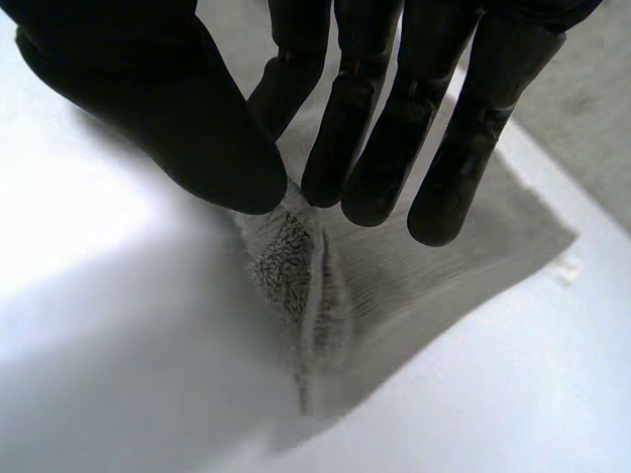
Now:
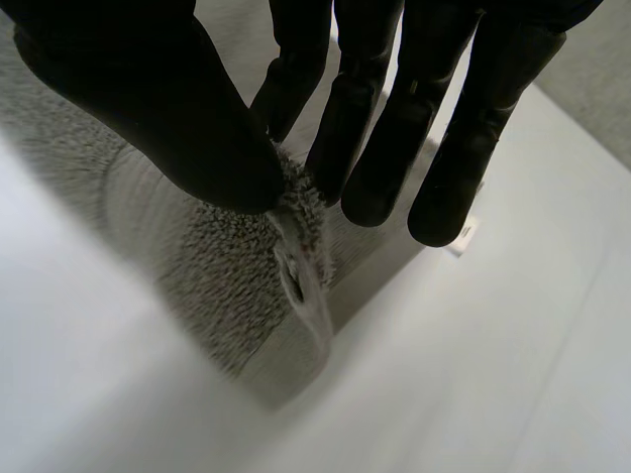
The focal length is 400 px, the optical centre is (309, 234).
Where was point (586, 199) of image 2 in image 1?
out of view
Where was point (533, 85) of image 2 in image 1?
[592, 200]
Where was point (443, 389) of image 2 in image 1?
out of view
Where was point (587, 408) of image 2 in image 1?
out of view
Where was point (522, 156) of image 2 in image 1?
[607, 291]
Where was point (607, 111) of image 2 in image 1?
out of view
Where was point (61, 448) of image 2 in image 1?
out of view
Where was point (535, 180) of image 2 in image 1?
[628, 324]
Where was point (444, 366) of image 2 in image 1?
out of view
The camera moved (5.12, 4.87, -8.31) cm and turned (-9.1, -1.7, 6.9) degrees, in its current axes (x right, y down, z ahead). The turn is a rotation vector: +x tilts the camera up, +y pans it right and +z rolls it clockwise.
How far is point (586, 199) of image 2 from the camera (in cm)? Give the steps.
Match in image 1: out of view, so can't triangulate
Depth by eye ≈ 45.3 cm
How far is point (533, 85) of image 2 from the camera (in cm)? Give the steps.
Match in image 1: (592, 200)
Lens distortion: small
With the camera's turn undone = (592, 200) rotated by (9.1, 1.7, -6.9) degrees = (610, 96)
Shift in x = 610 − 533 = 77 px
Pixels from centre = 610 − 309 = 301 px
Depth = (focal length × move right − pixels from centre × move ahead) / shift = (400 × 5.12 − 301 × (-8.31)) / 77 = (2048 − (-2501.31)) / 77 = 4549.31 / 77 = 59.1 cm
